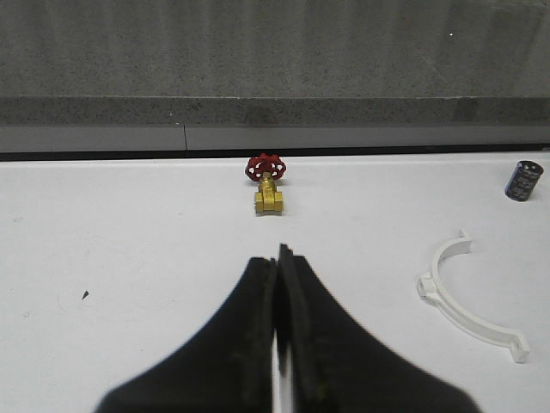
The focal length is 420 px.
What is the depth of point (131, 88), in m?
0.544
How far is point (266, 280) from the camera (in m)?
0.107
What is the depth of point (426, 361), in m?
0.372
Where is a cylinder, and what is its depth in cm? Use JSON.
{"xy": [528, 171], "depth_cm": 51.6}
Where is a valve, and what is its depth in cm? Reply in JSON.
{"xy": [264, 168], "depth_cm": 53.7}
